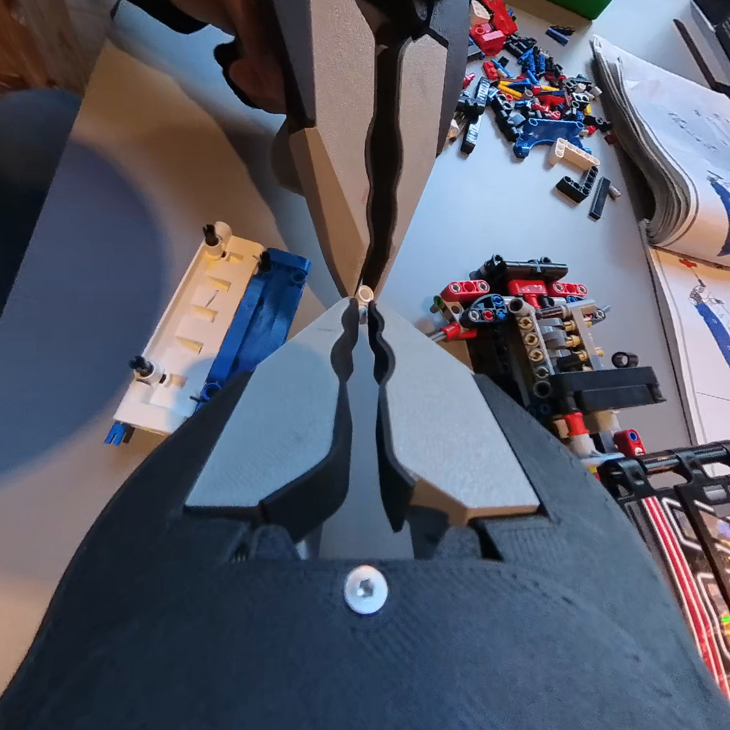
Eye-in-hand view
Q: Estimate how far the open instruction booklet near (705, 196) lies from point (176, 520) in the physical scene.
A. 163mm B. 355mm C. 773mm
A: B
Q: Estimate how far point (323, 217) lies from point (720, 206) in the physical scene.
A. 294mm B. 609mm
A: A
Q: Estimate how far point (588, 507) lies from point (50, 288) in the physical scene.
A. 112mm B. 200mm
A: B
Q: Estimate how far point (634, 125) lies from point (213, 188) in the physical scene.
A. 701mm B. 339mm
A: B
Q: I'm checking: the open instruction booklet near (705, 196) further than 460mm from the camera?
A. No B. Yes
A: A
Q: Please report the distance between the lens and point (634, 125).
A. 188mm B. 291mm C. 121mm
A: B
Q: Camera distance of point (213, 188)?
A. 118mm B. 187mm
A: B
